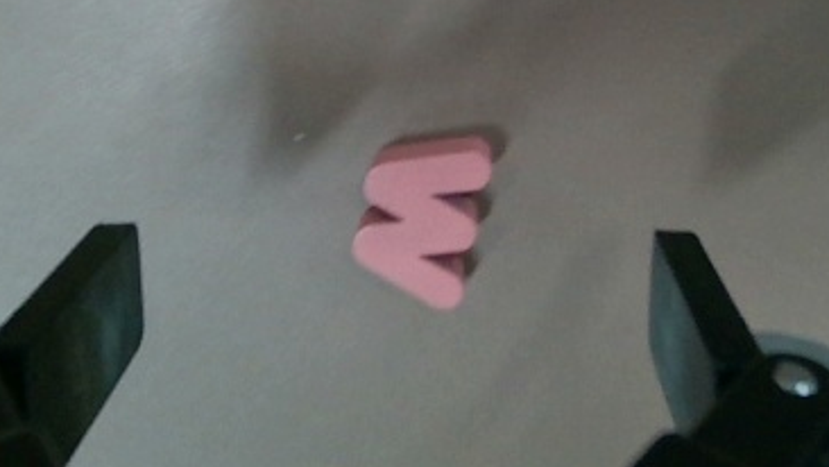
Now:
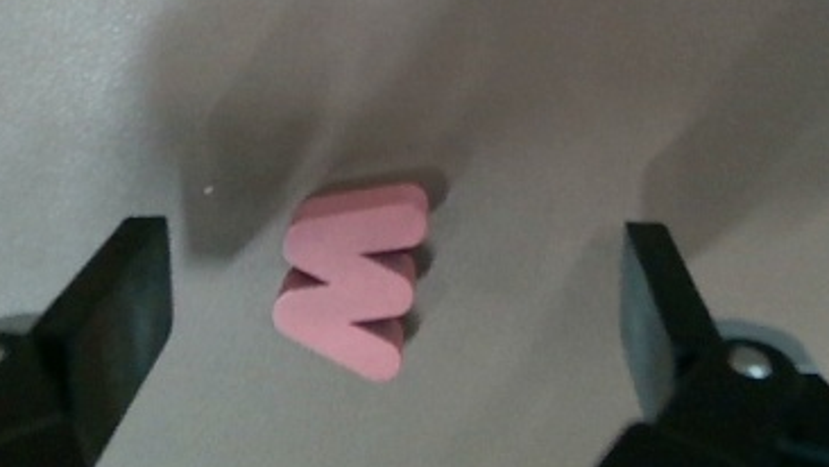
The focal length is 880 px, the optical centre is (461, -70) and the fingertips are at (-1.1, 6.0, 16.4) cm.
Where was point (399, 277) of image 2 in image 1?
[464, 217]
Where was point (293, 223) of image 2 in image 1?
[373, 166]
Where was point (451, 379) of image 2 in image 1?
[506, 311]
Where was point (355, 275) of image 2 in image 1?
[425, 214]
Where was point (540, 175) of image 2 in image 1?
[590, 132]
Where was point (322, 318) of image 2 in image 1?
[396, 251]
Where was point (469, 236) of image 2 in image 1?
[526, 184]
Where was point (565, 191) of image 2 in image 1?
[611, 148]
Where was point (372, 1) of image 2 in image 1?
out of view
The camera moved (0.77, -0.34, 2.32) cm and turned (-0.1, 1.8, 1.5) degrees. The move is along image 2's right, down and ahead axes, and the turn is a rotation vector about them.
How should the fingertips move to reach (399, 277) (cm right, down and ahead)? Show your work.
In image 1: (464, 217)
Lens distortion: small
Corrected for the turn = (464, 217) rotated by (0.1, -1.8, -1.5) degrees = (444, 216)
Shift in y = 216 - 277 = -61 px
Pixels from centre = 216 - (-70) = 286 px
Depth = (focal length × move down - pixels from centre × move ahead) / shift = (880 × (-0.34) - 286 × 2.32) / (-61) = (-299.2 - 663.52) / (-61) = -962.72 / (-61) = 15.8 cm
Right of the camera = (x - centre x) × depth / focal length = (399 - 461) × 15.8 / 880 = -1.1 cm
Down from the camera = (y - centre y) × depth / focal length = (277 - (-70)) × 15.8 / 880 = 6.2 cm
From the fingertips = (right, down, depth) - fingertips = (-1.1, 6.2, 15.8) - (-1.1, 6.0, 16.4) = (0.0, 0.2, -0.6) cm
Between the fingers? yes
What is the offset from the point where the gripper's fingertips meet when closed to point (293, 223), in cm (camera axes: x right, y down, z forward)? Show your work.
In image 1: (373, 166)
Lens distortion: small
Corrected for the turn = (373, 166) rotated by (0.1, -1.8, -1.5) degrees = (351, 168)
Shift in x = 351 - 293 = 58 px
Pixels from centre = 351 - 461 = -110 px
Depth = (focal length × move right - pixels from centre × move ahead) / shift = (880 × 0.77 - (-110) × 2.32) / 58 = (677.6 - (-255.2)) / 58 = 932.8 / 58 = 16.1 cm
Right of the camera = (x - centre x) × depth / focal length = (293 - 461) × 16.1 / 880 = -3.1 cm
Down from the camera = (y - centre y) × depth / focal length = (223 - (-70)) × 16.1 / 880 = 5.4 cm
From the fingertips = (right, down, depth) - fingertips = (-3.1, 5.4, 16.1) - (-1.1, 6.0, 16.4) = (-2.0, -0.6, -0.3) cm
Between the fingers? yes
